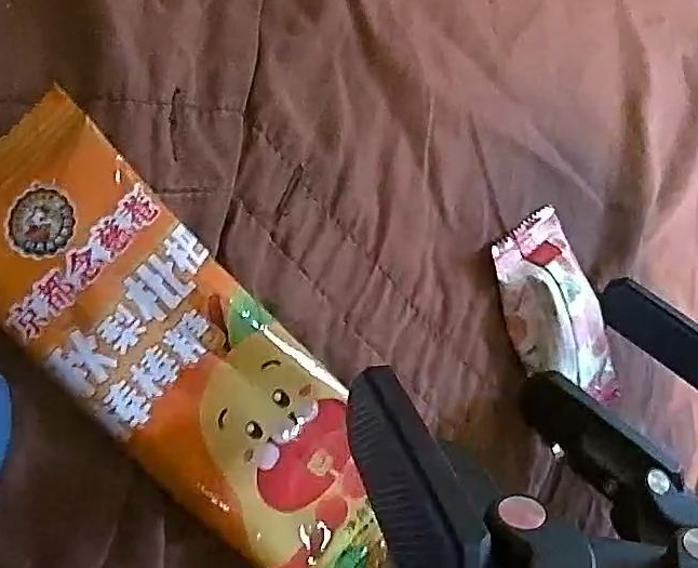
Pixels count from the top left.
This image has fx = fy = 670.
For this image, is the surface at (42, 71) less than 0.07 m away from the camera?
no

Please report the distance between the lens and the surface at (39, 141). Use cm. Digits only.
12.4

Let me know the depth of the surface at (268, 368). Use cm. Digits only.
14.7

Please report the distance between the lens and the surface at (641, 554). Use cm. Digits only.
8.5

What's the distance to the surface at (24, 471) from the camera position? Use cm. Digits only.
12.0

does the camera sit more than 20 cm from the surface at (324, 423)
no

